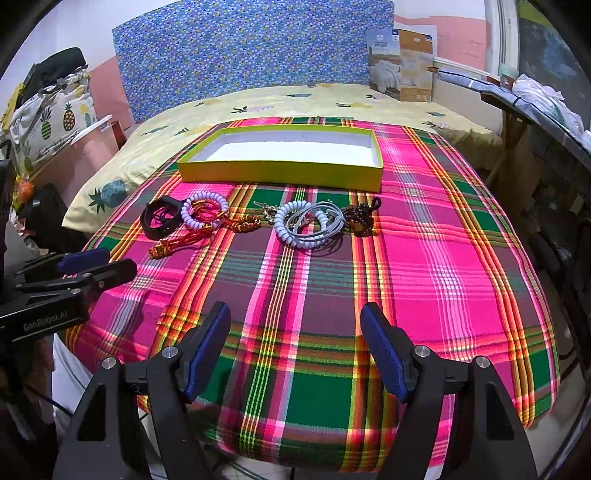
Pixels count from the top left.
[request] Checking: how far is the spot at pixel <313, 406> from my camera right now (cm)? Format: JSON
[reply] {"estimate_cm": 11.1}
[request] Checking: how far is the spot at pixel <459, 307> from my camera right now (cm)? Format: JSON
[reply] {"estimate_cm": 14.5}
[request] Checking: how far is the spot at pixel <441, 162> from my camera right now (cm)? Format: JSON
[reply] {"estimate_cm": 31.9}
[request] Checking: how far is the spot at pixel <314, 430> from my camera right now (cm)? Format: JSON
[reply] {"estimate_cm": 9.9}
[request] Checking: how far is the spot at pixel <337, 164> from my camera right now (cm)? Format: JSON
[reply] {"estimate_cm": 23.8}
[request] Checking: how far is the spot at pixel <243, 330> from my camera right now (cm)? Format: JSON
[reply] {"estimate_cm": 14.9}
